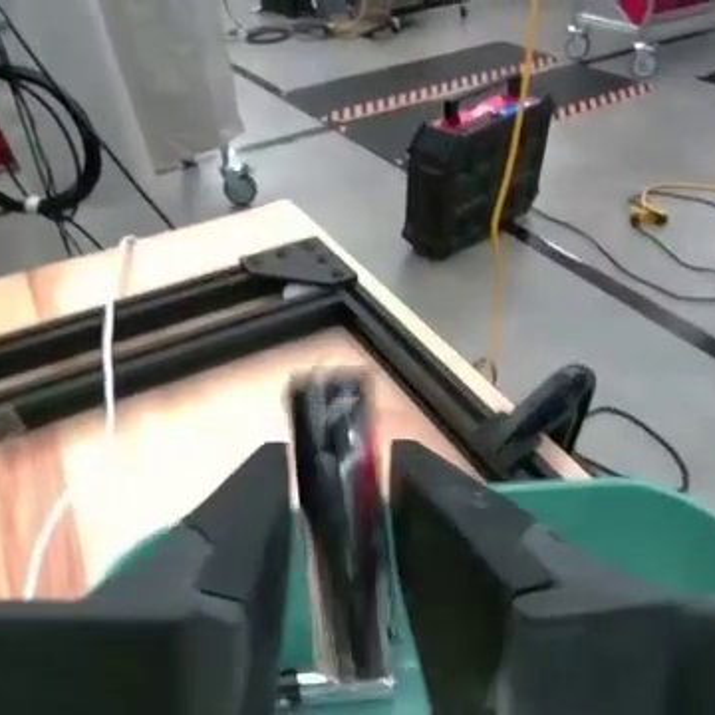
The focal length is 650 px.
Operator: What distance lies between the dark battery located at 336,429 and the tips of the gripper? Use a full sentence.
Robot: The straight-line distance between the gripper tips and the dark battery located at 336,429 is 1.3 centimetres.
